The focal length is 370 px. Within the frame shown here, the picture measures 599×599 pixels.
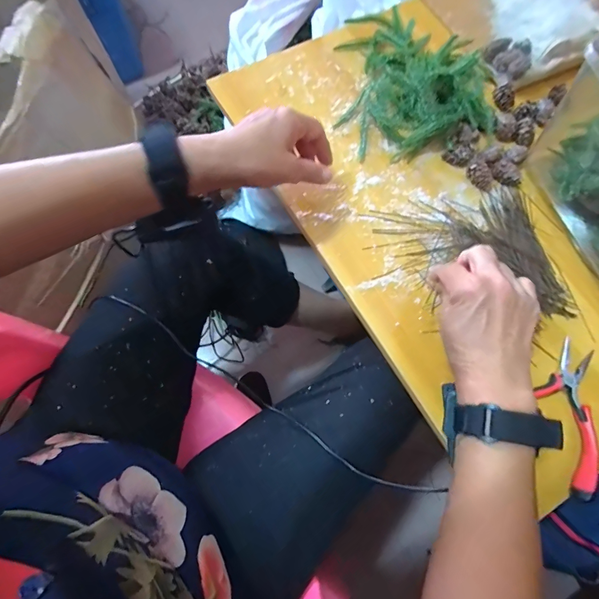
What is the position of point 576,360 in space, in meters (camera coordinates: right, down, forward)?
(0.275, 0.061, 0.368)

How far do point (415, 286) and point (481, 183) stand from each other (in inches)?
5.97

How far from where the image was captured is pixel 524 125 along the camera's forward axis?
0.445m

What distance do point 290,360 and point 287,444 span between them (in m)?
0.488

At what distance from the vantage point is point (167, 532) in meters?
0.317

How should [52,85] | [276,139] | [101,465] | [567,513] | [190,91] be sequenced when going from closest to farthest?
[276,139] < [101,465] < [52,85] < [567,513] < [190,91]

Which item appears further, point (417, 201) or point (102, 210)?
point (417, 201)

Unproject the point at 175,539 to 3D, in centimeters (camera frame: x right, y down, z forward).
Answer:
(-10.6, 20.5, 31.6)

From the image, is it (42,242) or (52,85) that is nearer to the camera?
(42,242)

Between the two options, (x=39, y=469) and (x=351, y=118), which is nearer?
(x=39, y=469)

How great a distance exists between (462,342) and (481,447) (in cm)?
7.6

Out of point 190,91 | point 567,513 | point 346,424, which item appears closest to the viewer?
point 346,424

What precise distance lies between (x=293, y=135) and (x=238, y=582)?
0.412 metres

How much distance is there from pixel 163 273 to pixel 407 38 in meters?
0.435

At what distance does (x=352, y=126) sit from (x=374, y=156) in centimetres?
5.1

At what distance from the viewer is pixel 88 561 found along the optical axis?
254 mm

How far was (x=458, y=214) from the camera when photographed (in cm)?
42.3

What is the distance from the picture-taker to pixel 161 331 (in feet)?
1.537

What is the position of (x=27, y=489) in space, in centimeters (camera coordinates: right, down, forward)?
(-21.6, 15.1, 29.3)

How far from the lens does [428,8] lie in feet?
1.756

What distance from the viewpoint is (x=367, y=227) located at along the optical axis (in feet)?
1.368

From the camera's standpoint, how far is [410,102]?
439 mm

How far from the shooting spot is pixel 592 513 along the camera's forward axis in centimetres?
62.4
